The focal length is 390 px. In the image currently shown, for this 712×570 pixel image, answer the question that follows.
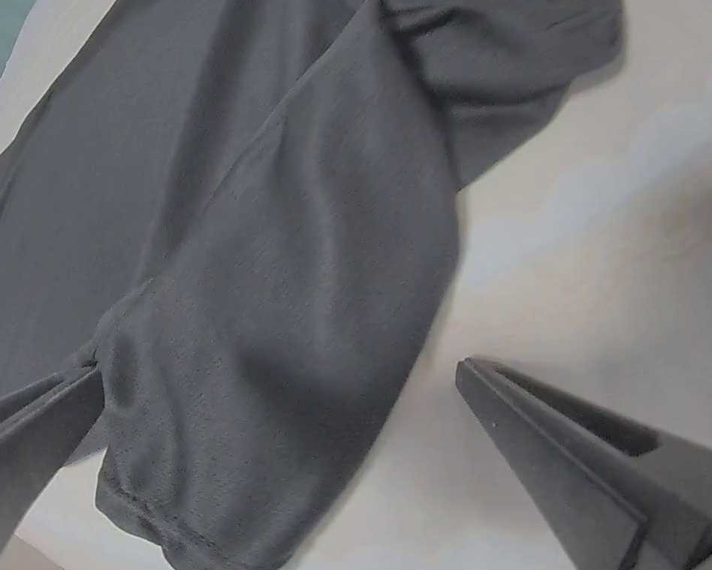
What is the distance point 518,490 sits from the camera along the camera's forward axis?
0.307 feet

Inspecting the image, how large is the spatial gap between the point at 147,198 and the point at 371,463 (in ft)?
0.54

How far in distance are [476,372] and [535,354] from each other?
0.63 inches

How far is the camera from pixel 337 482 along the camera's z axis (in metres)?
0.12

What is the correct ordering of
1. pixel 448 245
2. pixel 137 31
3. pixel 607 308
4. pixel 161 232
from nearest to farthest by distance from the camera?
1. pixel 607 308
2. pixel 448 245
3. pixel 161 232
4. pixel 137 31

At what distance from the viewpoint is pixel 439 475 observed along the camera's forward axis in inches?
4.05

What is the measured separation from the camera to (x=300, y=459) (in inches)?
4.70

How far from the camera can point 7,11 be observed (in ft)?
3.46

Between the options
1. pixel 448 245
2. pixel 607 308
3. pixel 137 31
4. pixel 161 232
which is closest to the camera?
pixel 607 308

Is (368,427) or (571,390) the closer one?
(571,390)

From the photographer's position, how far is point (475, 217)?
0.364ft

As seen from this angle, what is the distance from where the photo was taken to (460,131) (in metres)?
0.11

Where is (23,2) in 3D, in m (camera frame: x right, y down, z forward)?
(-1.528, -1.245, 1.051)

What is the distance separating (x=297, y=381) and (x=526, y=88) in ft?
0.36

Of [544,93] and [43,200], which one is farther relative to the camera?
[43,200]

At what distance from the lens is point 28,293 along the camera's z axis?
247mm

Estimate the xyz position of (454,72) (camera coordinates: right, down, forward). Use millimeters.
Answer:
(35, -67, 116)

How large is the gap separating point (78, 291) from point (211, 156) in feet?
0.43

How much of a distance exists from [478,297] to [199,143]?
142mm

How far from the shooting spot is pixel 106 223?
0.661ft

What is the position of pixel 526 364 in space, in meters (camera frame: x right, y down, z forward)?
(0.042, 0.021, 0.099)

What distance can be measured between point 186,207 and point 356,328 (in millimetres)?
104
